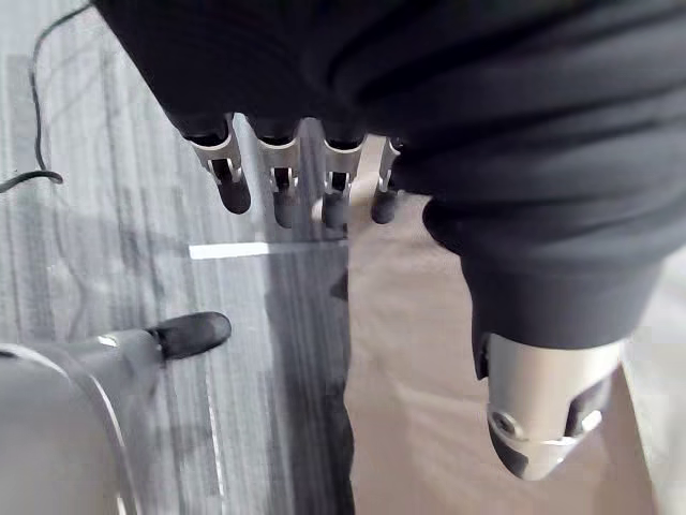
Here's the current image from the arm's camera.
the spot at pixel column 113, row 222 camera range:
563 millimetres.
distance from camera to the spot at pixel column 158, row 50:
69 millimetres.
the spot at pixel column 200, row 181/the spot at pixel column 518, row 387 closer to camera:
The spot at pixel column 518, row 387.
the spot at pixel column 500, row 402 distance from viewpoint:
80 millimetres.
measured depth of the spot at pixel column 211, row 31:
61 millimetres.
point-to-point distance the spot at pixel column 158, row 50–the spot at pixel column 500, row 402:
111 millimetres.
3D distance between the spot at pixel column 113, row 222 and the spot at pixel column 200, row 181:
161 millimetres.
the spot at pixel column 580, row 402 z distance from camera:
70 millimetres.
